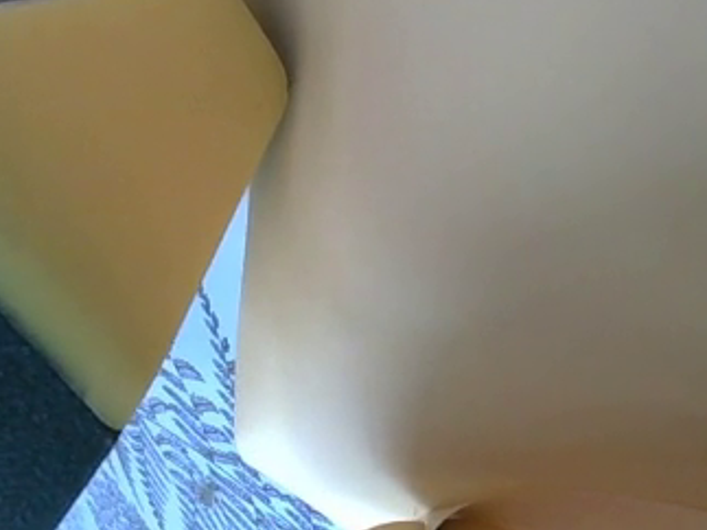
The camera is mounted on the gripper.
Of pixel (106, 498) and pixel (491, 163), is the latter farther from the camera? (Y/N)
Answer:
N.
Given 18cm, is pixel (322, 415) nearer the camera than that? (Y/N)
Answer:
Y.
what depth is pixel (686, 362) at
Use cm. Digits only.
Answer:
6
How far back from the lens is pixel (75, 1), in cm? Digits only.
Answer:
7
